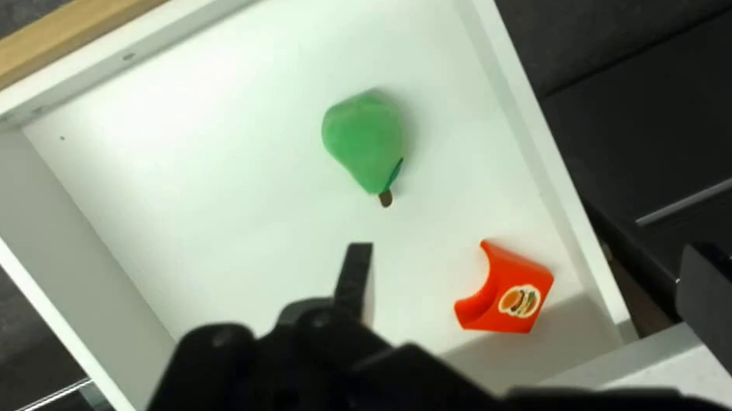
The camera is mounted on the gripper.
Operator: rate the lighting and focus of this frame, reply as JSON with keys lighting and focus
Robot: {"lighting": "bright inside the drawer, dark around it", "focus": "slightly soft"}
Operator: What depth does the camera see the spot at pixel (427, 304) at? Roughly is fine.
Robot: Its depth is about 21 inches.
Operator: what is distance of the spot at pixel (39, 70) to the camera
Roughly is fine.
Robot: Close to 15 inches.
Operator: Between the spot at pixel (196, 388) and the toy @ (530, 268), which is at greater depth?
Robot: Probably the toy @ (530, 268).
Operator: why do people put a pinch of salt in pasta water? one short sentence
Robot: It seasons the pasta as it cooks.
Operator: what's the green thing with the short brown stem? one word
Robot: Pear
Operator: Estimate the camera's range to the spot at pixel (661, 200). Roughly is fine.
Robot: The spot at pixel (661, 200) sits about 21 inches away.
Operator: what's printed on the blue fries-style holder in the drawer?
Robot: It's red, not blue; a burger picture.
